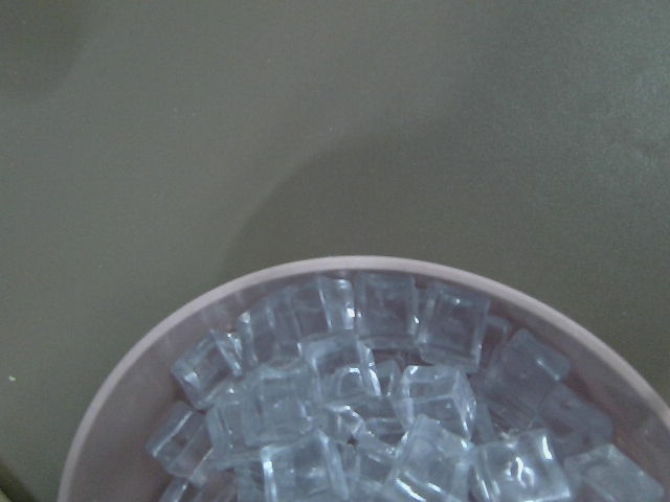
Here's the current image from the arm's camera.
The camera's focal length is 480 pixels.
Looking at the point at (444, 33) and the point at (328, 313), the camera sits closer to the point at (328, 313).
In this image, the depth of the point at (111, 176) is roughly 25.2 cm.
From the viewpoint of this photo, the point at (316, 145) is 23.3 cm away.
The range from the camera to the point at (137, 184) is 25.0 cm.
Looking through the camera, the point at (369, 20) is about 22.5 cm away.
The camera is separated from the point at (486, 248) by 22.4 cm.
